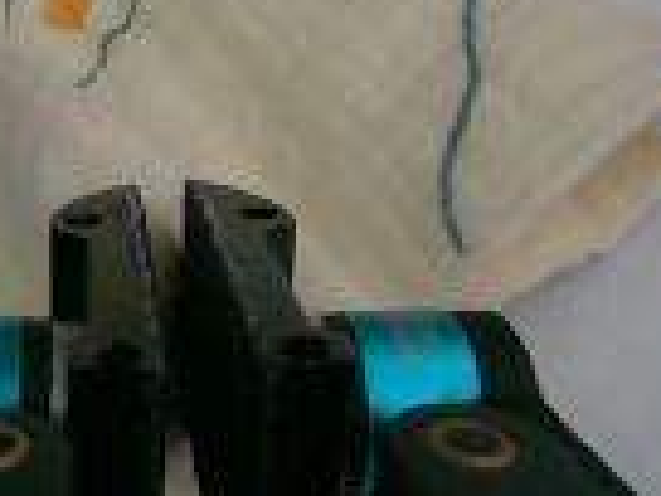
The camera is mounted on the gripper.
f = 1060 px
1. Please tell me the depth of the spot at <517, 250> as seen from the camera. Tell me briefly.
It's about 142 millimetres away.
2. Work out how far the spot at <362, 196> is from the camera's viewpoint. Tell me briefly.
Close to 143 millimetres.
3. Is the spot at <7, 435> nearer the camera than the spot at <167, 36>, or is it the reverse? Tell me briefly.
Looks like the spot at <7, 435>.
4. Could you estimate how far the spot at <328, 493> is from the camera? Tell me briefly.
The camera is 81 millimetres from the spot at <328, 493>.
5. Say the depth of the spot at <80, 440>. Tell me briefly.
The spot at <80, 440> sits about 75 millimetres away.
